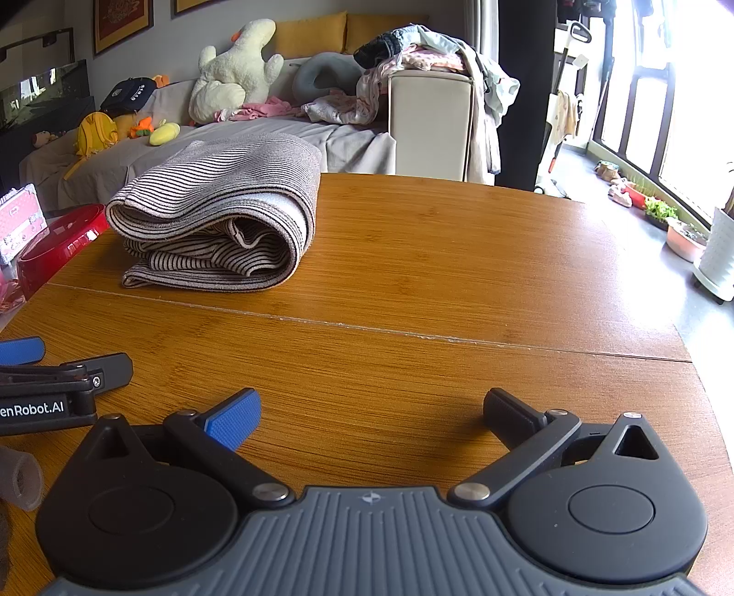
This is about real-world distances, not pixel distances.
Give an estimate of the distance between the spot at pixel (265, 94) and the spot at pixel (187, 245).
145.4 centimeters

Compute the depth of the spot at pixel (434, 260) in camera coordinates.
24.5 centimeters

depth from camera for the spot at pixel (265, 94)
126.8 centimeters

